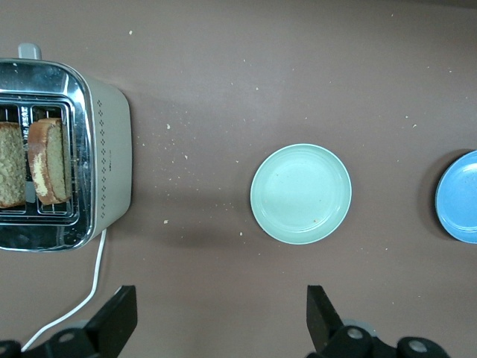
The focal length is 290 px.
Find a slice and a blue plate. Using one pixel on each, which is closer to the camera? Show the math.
Slice: at (12, 154), depth ≈ 36.5 cm
Blue plate: at (456, 195), depth ≈ 59.5 cm
Comparison: 36.5 < 59.5
Closer to the camera: slice
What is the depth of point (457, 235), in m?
0.592
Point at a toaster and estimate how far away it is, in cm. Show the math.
Location: (39, 89)
Edges: (65, 65), (65, 249)
Apparent size = 249 - 65 = 184 px
Physical size ≈ 23.6 cm
Distance = focal length * physical size / apparent size = 290 * 23.6 / 184 = 37.2 cm
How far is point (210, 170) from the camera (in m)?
0.561
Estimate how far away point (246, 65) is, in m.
0.535
